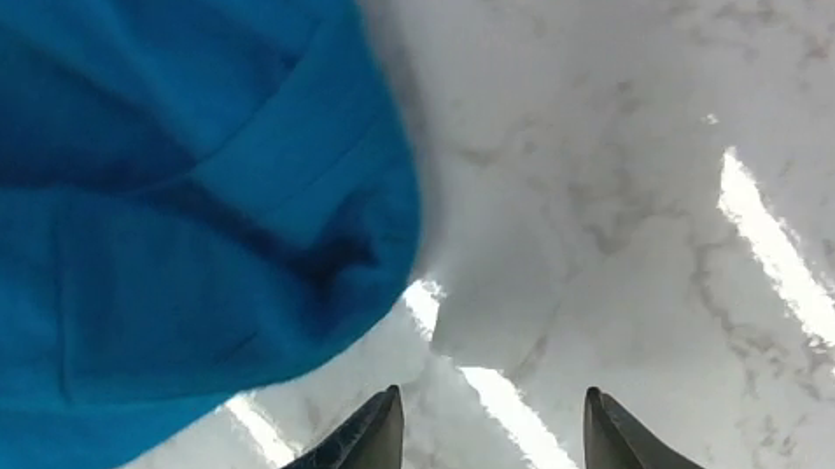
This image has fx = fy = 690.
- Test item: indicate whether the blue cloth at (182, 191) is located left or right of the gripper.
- left
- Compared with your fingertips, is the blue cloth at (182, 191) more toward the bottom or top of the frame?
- top
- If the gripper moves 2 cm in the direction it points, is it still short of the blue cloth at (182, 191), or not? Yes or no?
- yes
